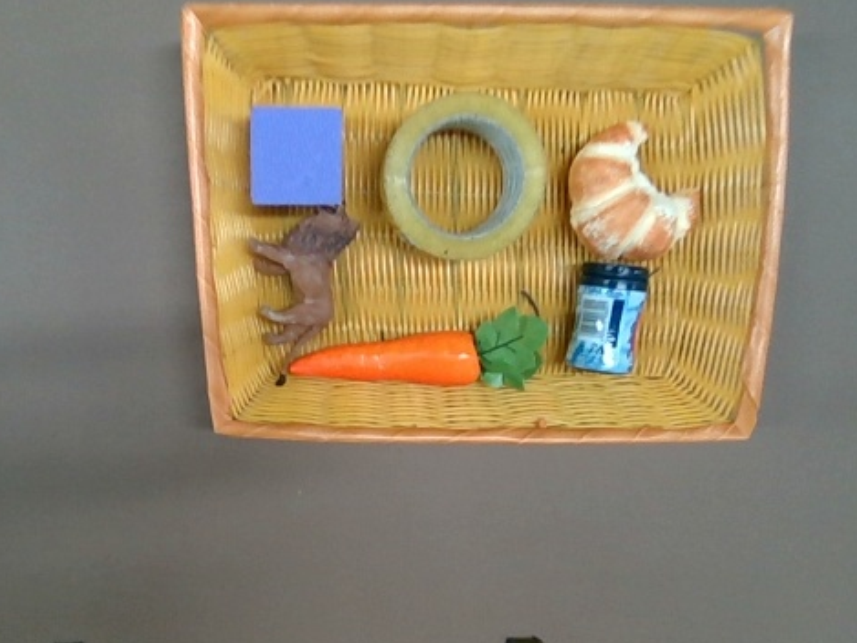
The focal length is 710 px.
How wide should I open the fingers to get around the tape, in cm? Round it. Just the number.
Answer: 11
Looking at the woven basket, how wide is it, in cm? Round it. Just the number.
Answer: 39
Estimate the distance between the camera and the tape. Use cm. Round it. Just the number.
Answer: 47
The tape at (481, 115) is how far from the croissant at (624, 218), in cm? Round it. Just the number.
Answer: 12
